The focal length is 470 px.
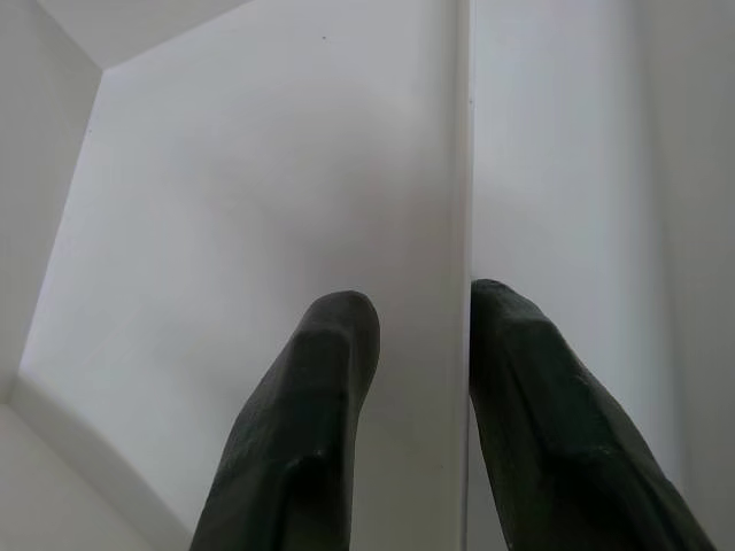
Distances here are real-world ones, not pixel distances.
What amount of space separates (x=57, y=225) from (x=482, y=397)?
0.629ft

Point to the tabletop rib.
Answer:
[465, 172]

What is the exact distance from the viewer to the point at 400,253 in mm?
130

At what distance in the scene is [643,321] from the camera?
0.113 meters

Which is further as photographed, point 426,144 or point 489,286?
point 426,144

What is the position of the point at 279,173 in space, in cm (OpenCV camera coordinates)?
(-3.2, -3.5, 16.2)

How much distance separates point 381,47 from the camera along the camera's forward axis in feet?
0.503

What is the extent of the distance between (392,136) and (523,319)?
8.8cm

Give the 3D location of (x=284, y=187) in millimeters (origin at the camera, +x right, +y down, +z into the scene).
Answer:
(-30, -30, 161)

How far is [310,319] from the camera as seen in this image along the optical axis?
8.0cm

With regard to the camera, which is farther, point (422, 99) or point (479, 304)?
point (422, 99)

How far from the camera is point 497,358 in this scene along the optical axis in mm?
71

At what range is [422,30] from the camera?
6.04 inches

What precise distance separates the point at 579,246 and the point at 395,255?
49 mm

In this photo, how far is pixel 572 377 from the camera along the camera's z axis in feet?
0.209

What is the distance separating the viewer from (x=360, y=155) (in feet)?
0.512

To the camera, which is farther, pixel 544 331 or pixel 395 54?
pixel 395 54
